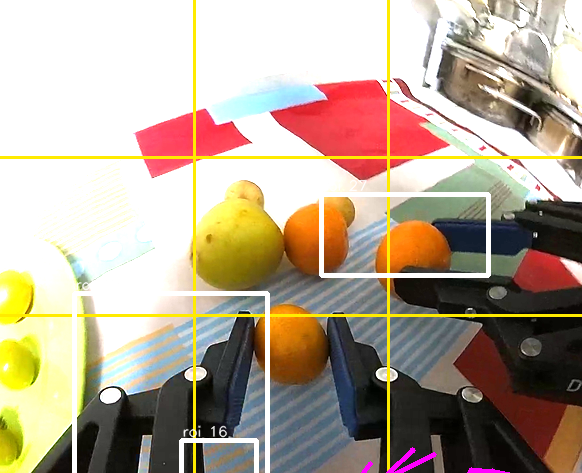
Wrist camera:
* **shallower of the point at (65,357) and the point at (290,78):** point at (65,357)
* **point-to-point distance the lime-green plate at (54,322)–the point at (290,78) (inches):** 14.7
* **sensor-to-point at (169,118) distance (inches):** 11.3
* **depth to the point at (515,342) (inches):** 2.5
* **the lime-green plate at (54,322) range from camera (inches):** 4.7
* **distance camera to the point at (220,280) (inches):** 5.5
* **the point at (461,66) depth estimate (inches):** 16.4
